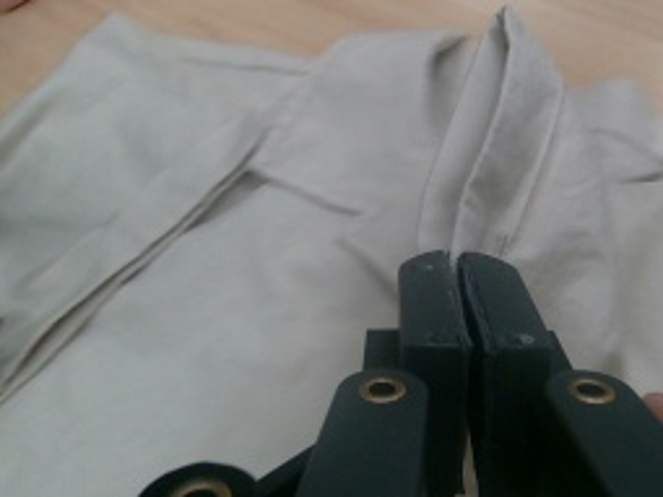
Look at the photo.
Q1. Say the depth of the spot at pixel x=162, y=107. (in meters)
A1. 0.239 meters

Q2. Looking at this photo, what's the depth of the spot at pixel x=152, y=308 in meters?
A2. 0.179 meters

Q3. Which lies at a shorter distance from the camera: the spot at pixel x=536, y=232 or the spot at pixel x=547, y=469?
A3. the spot at pixel x=547, y=469

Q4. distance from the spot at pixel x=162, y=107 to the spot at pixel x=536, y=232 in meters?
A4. 0.157 meters

